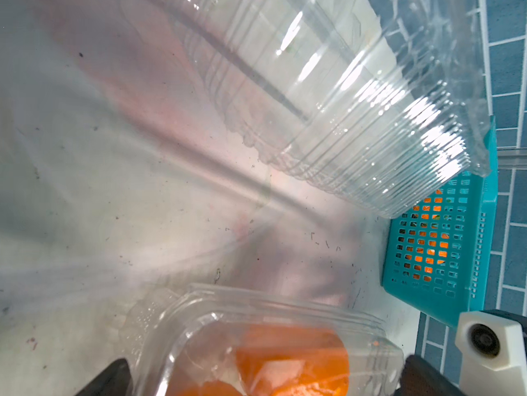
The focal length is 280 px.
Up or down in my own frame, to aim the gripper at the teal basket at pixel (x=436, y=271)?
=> Down.
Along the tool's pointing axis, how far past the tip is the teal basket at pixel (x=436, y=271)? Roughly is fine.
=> 21 cm.
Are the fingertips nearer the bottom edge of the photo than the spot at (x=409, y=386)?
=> No.
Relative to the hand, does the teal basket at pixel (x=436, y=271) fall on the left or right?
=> Right.
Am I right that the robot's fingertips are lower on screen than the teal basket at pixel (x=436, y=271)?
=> Yes.
